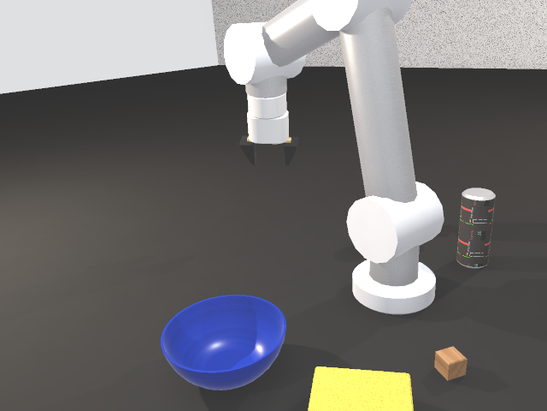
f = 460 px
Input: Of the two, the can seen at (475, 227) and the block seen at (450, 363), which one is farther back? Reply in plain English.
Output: That's the can.
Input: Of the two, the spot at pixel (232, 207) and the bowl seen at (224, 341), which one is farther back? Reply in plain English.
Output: That's the spot at pixel (232, 207).
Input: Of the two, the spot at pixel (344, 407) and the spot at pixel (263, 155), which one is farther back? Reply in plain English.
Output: That's the spot at pixel (263, 155).
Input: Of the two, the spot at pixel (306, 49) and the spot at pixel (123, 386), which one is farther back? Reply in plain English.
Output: That's the spot at pixel (306, 49).
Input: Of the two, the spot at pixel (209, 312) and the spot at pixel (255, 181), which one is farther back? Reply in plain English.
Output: That's the spot at pixel (255, 181).
